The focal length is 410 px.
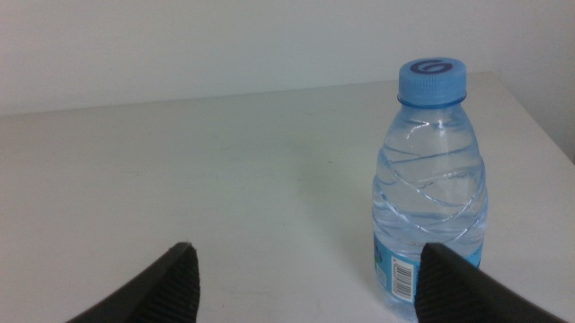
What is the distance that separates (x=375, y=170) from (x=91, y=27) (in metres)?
0.474

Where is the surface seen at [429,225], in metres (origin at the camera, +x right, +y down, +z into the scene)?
(0.074, 0.034, 0.213)

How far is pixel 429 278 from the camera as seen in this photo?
0.355 ft

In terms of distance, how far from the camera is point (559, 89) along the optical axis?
60.0cm

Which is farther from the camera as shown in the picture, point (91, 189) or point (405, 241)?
point (91, 189)

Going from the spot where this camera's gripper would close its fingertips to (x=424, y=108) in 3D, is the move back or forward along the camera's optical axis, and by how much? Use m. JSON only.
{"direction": "forward", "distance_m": 0.072}

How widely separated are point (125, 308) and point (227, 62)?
0.569 meters

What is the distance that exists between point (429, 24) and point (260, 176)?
13.04 inches

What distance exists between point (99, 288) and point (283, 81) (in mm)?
399

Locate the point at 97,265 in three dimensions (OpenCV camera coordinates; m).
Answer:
(-0.164, 0.090, 0.352)

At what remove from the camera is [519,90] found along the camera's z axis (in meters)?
0.605

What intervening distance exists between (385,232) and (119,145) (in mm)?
421

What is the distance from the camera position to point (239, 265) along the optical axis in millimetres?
329

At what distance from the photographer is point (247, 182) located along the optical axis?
1.405ft

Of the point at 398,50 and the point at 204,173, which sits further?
the point at 398,50

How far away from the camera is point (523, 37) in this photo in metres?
0.565

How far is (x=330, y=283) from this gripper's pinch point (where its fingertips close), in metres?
0.194

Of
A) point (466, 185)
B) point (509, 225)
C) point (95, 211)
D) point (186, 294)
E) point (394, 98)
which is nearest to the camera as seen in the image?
point (186, 294)

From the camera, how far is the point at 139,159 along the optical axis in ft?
1.649

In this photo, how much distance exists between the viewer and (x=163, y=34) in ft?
1.976

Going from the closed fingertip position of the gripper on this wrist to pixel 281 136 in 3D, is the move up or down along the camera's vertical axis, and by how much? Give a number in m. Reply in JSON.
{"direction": "up", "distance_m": 0.061}

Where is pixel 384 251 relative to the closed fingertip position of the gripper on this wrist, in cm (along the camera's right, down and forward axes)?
(5.0, 2.2, 12.0)

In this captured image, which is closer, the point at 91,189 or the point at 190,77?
the point at 91,189

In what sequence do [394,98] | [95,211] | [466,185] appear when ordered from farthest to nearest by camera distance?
1. [394,98]
2. [95,211]
3. [466,185]

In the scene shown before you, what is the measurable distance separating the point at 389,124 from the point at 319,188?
14.9 centimetres

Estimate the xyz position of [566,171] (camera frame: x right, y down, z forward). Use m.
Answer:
(0.255, 0.010, 0.373)

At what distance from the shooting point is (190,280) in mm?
107
